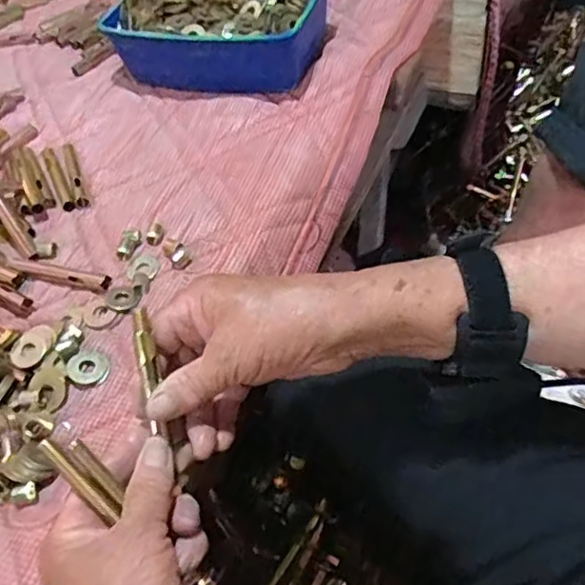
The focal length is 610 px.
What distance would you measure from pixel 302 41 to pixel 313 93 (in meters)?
0.05

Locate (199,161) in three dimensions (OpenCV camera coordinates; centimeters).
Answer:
(-8.1, -11.4, 52.9)

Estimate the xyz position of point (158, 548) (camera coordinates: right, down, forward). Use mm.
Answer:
(-62, 119, 284)

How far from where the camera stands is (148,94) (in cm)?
60.9

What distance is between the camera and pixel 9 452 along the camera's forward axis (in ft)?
1.20

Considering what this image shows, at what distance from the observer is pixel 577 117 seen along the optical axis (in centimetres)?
67.9

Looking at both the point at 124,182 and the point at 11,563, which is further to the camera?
the point at 124,182

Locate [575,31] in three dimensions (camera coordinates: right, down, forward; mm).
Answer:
(468, -432, 1005)

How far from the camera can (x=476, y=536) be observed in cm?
38.3

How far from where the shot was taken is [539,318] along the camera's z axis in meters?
0.31

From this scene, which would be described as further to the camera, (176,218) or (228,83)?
(228,83)

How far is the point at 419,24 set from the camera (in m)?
0.67

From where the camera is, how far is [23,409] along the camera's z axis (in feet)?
1.26

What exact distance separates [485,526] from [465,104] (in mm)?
610

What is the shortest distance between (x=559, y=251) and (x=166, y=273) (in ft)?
0.88

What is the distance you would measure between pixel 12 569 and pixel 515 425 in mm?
305

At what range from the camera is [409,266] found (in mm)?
320

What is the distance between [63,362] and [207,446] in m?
0.14

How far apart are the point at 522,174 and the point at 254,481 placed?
0.72 metres

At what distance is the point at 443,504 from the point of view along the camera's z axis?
38.9cm

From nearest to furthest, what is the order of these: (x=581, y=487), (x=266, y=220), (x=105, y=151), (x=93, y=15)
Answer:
1. (x=581, y=487)
2. (x=266, y=220)
3. (x=105, y=151)
4. (x=93, y=15)

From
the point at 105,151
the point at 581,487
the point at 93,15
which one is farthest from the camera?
the point at 93,15

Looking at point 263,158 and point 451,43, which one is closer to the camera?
point 263,158
